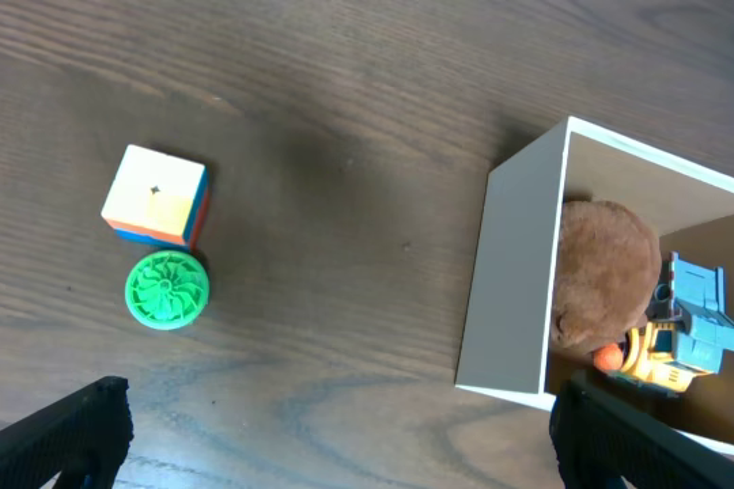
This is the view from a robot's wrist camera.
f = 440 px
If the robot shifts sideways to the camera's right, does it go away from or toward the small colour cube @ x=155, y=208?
Away from.
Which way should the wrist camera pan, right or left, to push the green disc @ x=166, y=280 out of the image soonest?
Right.
